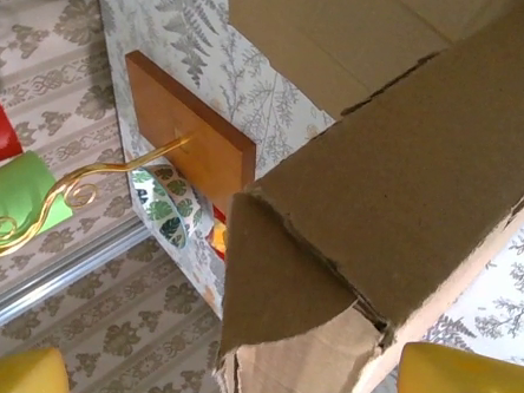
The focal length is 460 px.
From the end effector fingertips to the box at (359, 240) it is 44 mm.
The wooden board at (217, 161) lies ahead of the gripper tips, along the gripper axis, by 373 mm.
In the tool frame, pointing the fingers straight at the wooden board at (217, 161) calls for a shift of 8 mm left and 99 mm down.
